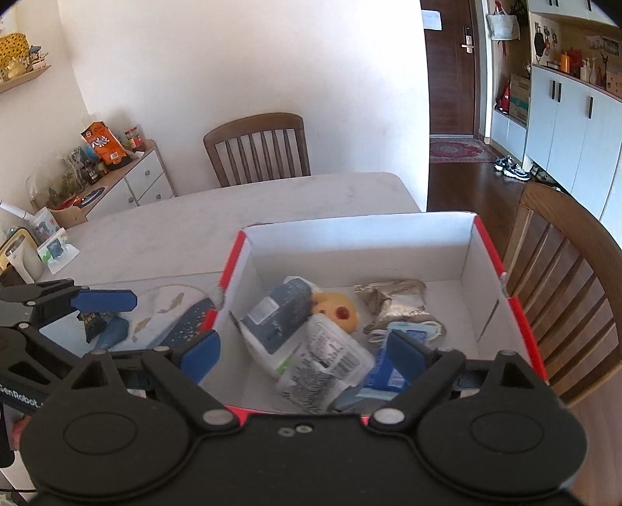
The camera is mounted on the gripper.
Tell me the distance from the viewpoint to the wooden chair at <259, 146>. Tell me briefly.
That's 1216 mm.
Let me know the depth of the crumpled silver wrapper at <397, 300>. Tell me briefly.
Estimated at 299 mm.
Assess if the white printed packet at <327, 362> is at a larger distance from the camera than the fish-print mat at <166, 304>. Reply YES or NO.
NO.
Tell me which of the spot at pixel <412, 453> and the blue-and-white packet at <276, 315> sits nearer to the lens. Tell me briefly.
The spot at pixel <412, 453> sits closer.
